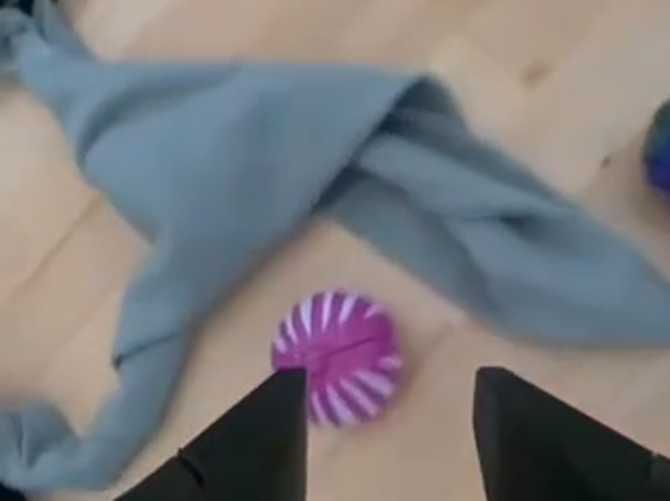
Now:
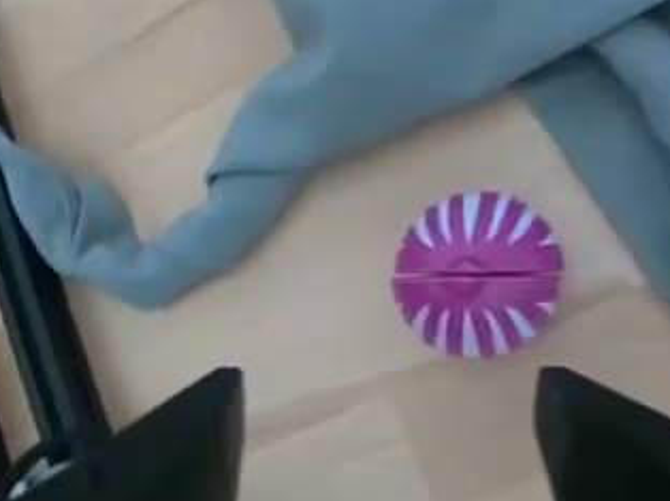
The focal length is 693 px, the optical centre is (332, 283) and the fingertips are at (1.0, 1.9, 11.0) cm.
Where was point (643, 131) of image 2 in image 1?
[416, 209]
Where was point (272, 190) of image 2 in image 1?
[168, 353]
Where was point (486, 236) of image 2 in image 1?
[321, 326]
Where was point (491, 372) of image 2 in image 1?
[384, 430]
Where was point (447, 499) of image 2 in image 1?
out of view
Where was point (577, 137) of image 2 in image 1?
[376, 230]
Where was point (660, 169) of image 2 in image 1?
[438, 232]
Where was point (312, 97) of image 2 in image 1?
[170, 272]
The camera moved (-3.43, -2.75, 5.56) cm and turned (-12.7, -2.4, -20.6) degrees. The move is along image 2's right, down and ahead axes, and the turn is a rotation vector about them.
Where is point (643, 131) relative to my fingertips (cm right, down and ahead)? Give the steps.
Match in image 1: (416, 209)
Lens distortion: small
Without the rotation = (416, 209) rotated by (12.7, 2.4, 20.6) degrees = (500, 92)
Disparity in x = 500 − 643 = -143 px
Pixels from centre = 500 − 332 = 168 px
Depth = (focal length × move right − pixels from centre × move ahead) / disparity = (693 × (-3.43) − 168 × 5.56) / (-143) = (-2376.99 − 934.08) / (-143) = -3311.07 / (-143) = 23.2 cm
Right of the camera = (x − centre x) × depth / focal length = (643 − 332) × 23.2 / 693 = 10.4 cm
Down from the camera = (y − centre y) × depth / focal length = (131 − 283) × 23.2 / 693 = -5.1 cm
Offset = (right, down, depth) − fingertips = (10.4, -5.1, 23.2) − (1.0, 1.9, 11.0) = (9.4, -7.0, 12.2) cm
Between the fingers? no
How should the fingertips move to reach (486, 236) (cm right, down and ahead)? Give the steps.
Match in image 1: (321, 326)
Lens distortion: small
Without the rotation = (321, 326) rotated by (12.7, 2.4, 20.6) degrees = (363, 173)
Disparity in x = 363 − 486 = -123 px
Pixels from centre = 363 − 332 = 31 px
Depth = (focal length × move right − pixels from centre × move ahead) / disparity = (693 × (-3.43) − 31 × 5.56) / (-123) = (-2376.99 − 172.36) / (-123) = -2549.35 / (-123) = 20.7 cm
Right of the camera = (x − centre x) × depth / focal length = (486 − 332) × 20.7 / 693 = 4.6 cm
Down from the camera = (y − centre y) × depth / focal length = (236 − 283) × 20.7 / 693 = -1.4 cm
Offset = (right, down, depth) − fingertips = (4.6, -1.4, 20.7) − (1.0, 1.9, 11.0) = (3.6, -3.3, 9.7) cm
Between the fingers? no
